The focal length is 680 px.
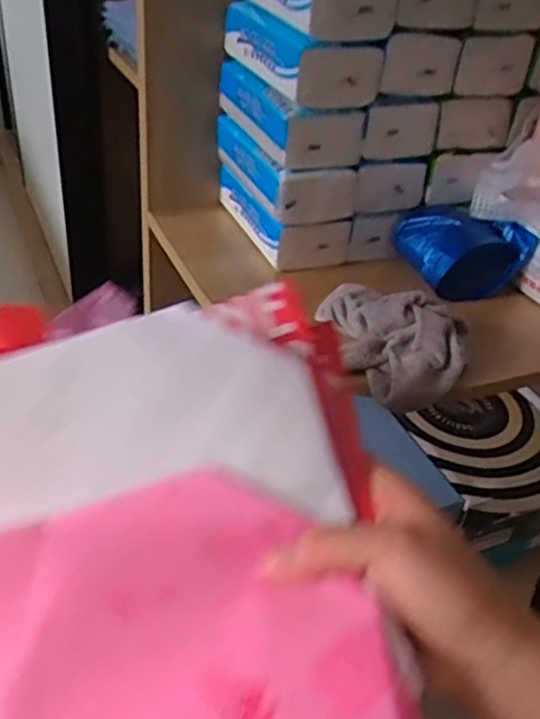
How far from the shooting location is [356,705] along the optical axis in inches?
10.04

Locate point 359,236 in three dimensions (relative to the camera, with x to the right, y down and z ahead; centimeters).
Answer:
(9.6, -13.1, 73.3)

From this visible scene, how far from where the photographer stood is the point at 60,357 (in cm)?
34.3

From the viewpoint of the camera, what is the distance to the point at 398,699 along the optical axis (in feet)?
0.84

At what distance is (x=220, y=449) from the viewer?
0.33 metres

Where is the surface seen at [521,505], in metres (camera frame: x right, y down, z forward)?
(0.290, 0.169, 0.774)

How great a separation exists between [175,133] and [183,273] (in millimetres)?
168

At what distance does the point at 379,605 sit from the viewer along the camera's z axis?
0.923 feet

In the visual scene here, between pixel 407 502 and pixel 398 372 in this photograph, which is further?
pixel 398 372

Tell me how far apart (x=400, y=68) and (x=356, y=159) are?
91 millimetres

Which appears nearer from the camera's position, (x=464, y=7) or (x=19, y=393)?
(x=19, y=393)

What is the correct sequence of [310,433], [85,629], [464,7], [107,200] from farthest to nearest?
[107,200], [464,7], [310,433], [85,629]

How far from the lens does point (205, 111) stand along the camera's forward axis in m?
0.78

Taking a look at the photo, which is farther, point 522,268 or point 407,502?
point 522,268

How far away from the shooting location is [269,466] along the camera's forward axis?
327 millimetres

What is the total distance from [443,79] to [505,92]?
0.08 m

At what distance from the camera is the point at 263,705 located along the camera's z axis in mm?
259

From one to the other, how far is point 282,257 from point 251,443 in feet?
1.32

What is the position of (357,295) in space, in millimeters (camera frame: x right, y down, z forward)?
(84, -61, 654)

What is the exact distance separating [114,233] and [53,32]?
12.48 inches

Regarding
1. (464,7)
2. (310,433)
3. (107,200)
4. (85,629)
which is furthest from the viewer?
(107,200)

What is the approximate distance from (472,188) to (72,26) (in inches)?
24.68

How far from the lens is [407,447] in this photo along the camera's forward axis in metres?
0.80
